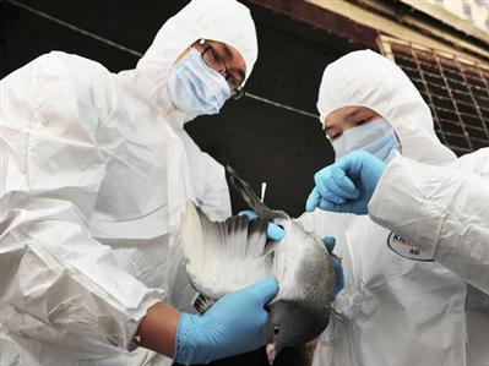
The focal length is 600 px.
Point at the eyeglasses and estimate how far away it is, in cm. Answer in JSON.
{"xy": [221, 69], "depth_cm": 115.8}
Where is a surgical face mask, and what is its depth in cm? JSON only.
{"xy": [196, 86], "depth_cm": 111.9}
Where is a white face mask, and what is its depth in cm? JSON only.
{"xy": [368, 140], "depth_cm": 105.6}
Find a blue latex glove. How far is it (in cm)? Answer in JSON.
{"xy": [226, 326], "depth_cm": 80.8}
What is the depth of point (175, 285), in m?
1.036
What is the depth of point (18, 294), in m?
0.786
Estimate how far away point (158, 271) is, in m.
1.000
